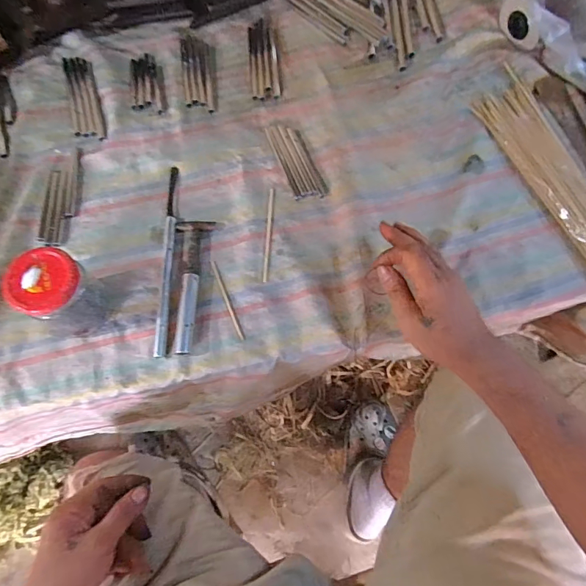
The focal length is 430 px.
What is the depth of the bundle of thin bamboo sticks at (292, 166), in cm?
54.3
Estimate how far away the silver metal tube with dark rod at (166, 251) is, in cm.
49.8
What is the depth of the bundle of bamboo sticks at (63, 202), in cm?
52.6
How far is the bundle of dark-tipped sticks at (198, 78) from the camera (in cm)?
59.7
